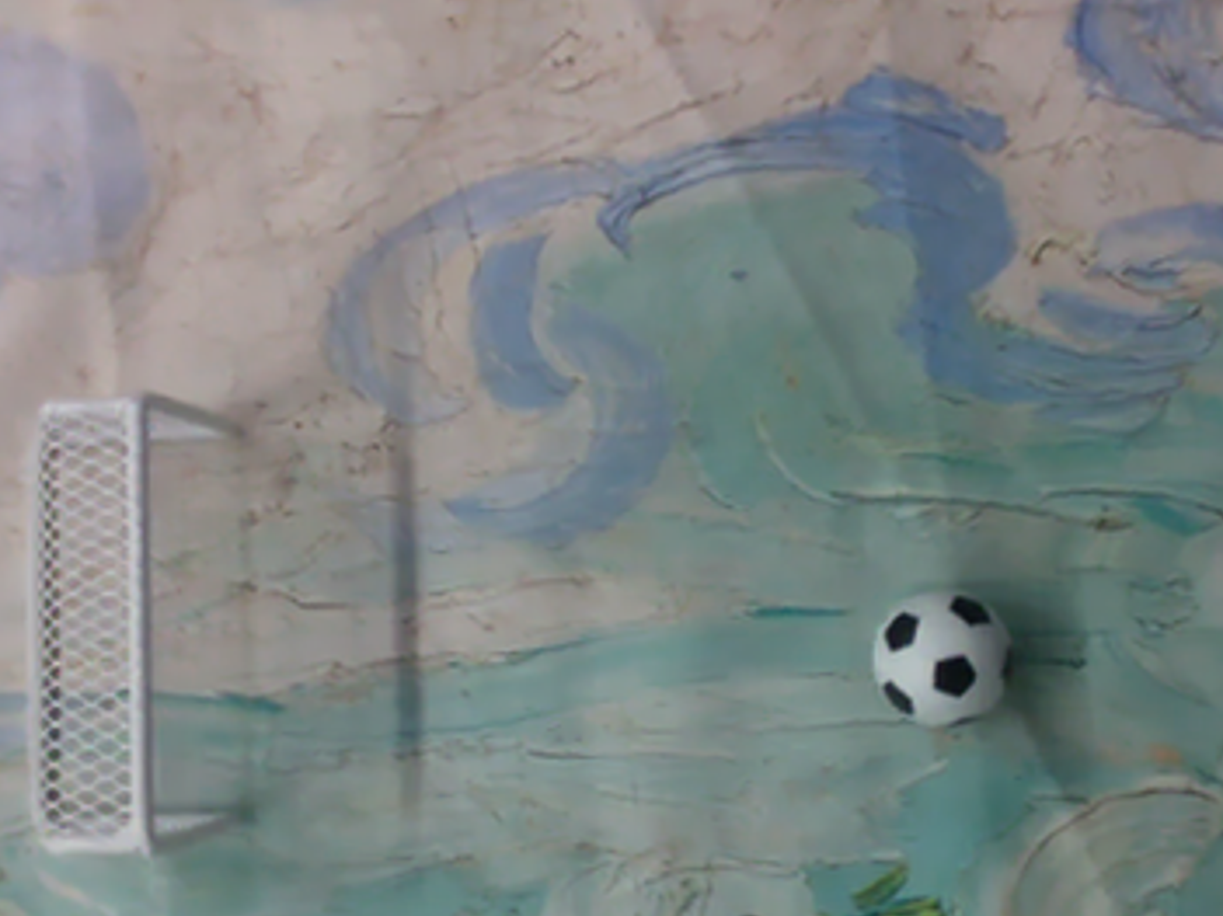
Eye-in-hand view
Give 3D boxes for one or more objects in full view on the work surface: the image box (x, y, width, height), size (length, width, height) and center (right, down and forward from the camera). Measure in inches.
- white toy soccer goal: [28, 397, 212, 456]; [4.7, 3.0, 2.4]; [-5.1, 1.7, 16.3] in

